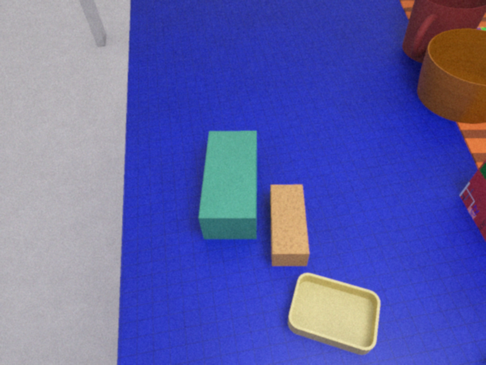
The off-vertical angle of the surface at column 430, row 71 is 4°.
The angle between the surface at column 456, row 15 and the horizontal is 88°.
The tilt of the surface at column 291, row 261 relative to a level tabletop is 90°.
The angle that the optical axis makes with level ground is 52°.
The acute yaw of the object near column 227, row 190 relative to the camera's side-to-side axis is 88°.
